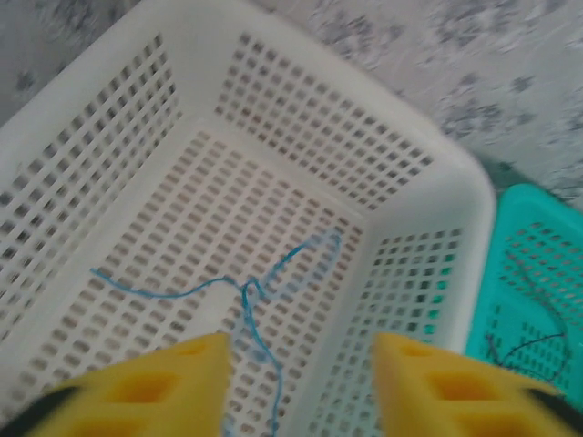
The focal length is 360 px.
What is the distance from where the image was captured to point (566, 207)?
0.277 meters

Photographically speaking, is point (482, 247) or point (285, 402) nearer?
point (482, 247)

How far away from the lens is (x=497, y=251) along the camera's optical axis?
24.2 centimetres

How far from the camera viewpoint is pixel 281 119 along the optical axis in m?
0.284

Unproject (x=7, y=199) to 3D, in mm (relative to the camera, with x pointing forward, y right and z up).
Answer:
(170, -138, 9)

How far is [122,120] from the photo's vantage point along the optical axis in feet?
0.735

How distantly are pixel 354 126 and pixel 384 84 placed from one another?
0.163 ft

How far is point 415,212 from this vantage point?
11.41 inches

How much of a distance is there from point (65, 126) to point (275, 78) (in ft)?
0.457

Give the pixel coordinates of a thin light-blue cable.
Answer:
[246,291]

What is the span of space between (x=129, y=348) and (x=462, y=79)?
299 mm

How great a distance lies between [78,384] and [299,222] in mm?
249

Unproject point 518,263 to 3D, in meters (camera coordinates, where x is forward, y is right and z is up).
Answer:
(0.325, 0.204, -0.041)

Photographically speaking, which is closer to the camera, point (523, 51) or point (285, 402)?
point (523, 51)

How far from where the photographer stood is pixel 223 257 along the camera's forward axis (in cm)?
28.0

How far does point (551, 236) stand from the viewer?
0.948 feet

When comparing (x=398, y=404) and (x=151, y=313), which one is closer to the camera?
(x=398, y=404)

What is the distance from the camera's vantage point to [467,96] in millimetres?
262
